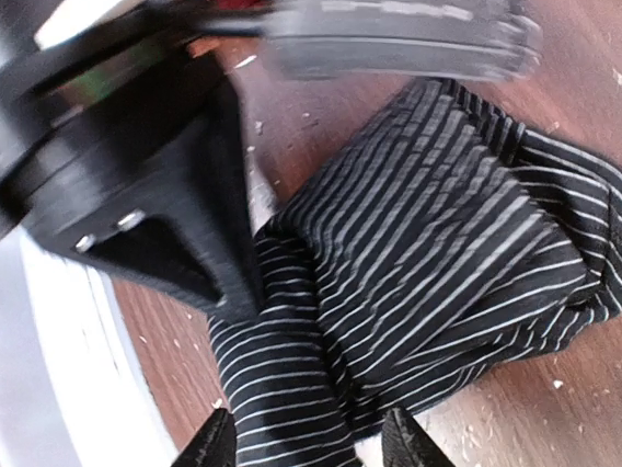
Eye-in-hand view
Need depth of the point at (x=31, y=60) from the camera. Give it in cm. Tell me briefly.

The camera is 6.0 cm from the point at (x=31, y=60).

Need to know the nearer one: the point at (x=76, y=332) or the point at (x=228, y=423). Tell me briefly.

the point at (x=228, y=423)

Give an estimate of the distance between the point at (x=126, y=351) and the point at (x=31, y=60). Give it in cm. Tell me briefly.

I'd say 20.3 cm.

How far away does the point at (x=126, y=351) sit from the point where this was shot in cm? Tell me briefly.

21.5 cm.

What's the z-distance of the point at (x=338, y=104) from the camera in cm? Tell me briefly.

Somewhere near 15.5 cm.

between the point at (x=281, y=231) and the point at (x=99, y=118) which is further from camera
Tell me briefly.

My answer is the point at (x=281, y=231).

